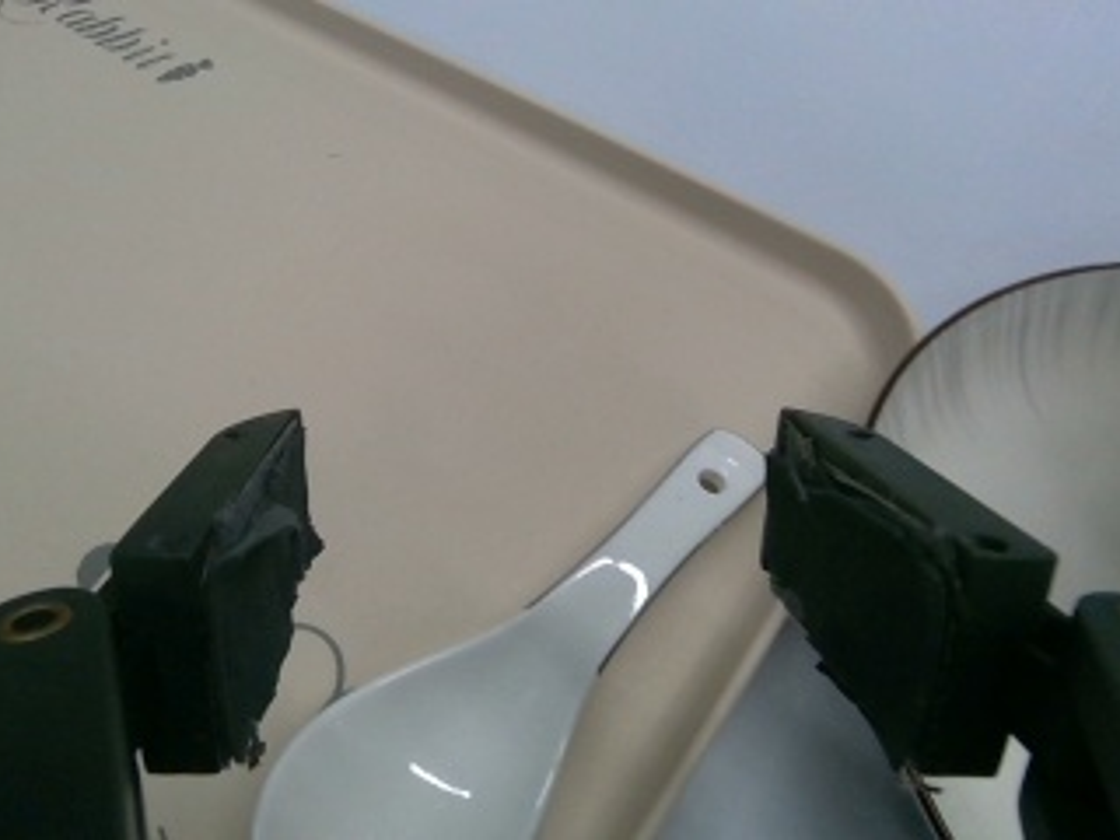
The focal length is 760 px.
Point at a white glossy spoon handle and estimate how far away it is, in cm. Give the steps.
Position in the image: (586, 610)
Endpoints: (627, 523), (674, 570)
Size in the image = √((674 - 627)² + (570 - 523)²) = 66 px
Real size ≈ 1.4 cm
Depth = focal length · real size / size in the image = 760 · 1.4 / 66 = 16.1 cm
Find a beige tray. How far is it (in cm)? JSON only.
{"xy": [82, 257], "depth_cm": 22.4}
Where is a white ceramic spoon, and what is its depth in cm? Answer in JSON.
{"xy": [421, 761], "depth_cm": 13.8}
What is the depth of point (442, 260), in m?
0.220
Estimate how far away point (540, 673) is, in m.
0.147
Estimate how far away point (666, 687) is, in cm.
15.8
